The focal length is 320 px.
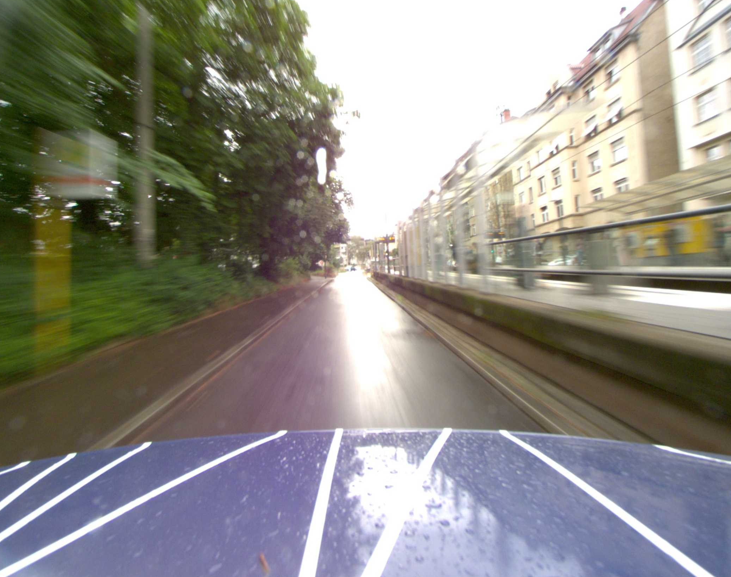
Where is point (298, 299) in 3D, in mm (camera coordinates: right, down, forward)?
(-3144, 487, 14429)

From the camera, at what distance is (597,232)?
30.7m

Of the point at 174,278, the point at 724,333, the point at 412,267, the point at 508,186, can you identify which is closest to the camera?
the point at 724,333

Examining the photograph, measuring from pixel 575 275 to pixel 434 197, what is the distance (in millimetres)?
6257

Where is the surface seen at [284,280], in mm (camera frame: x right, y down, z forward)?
(-6123, -623, 23380)

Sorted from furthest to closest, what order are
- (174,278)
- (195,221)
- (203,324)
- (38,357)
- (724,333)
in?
(195,221)
(203,324)
(174,278)
(38,357)
(724,333)

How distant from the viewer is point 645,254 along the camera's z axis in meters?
14.6

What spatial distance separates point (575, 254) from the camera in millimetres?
3503

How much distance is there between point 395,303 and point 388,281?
5.76 meters

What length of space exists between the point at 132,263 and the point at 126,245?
1829 cm

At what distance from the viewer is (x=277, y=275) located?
20619mm

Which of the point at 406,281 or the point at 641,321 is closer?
the point at 641,321

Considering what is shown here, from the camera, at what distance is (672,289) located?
1237 cm

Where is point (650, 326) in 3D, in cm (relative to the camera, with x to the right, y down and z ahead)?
(287, 38, 356)

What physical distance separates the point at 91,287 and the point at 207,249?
18.3ft

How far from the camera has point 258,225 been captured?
16261mm

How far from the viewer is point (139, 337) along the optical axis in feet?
21.0

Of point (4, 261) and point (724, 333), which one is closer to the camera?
point (724, 333)

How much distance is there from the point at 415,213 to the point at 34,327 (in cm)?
1034

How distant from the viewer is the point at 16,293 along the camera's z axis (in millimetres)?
4350

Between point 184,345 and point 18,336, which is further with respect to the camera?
point 184,345

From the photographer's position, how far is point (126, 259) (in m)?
7.81

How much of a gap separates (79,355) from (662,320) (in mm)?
7799
